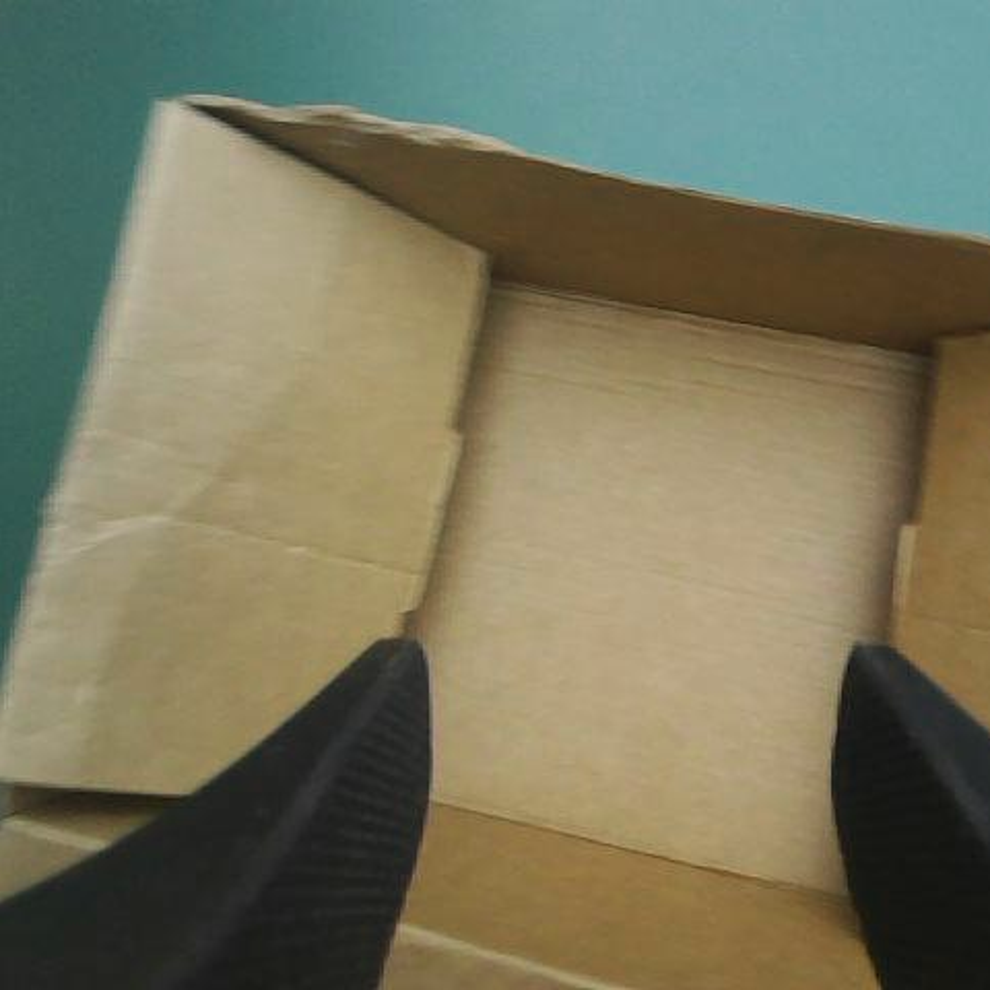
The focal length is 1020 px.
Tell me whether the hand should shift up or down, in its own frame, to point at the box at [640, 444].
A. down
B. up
A
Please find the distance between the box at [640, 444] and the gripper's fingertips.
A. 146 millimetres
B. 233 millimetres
B
